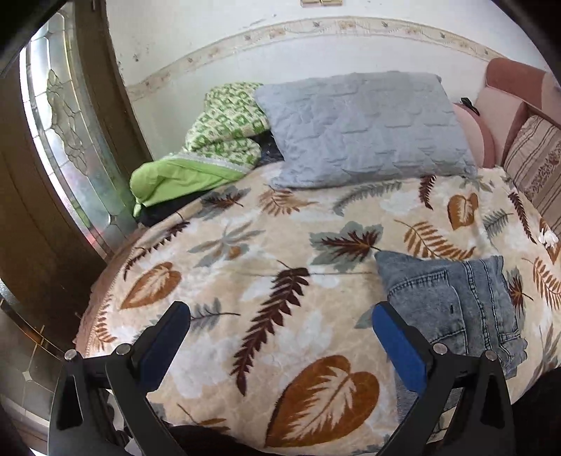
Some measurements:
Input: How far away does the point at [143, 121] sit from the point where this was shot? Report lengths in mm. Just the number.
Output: 876
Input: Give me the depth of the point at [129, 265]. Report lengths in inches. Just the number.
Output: 17.5
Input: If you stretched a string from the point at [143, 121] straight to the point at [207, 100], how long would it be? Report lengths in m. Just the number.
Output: 0.437
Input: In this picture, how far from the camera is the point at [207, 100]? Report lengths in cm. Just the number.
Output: 77.9
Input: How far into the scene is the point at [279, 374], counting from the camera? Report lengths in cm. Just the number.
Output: 24.1
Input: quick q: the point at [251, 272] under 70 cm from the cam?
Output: yes
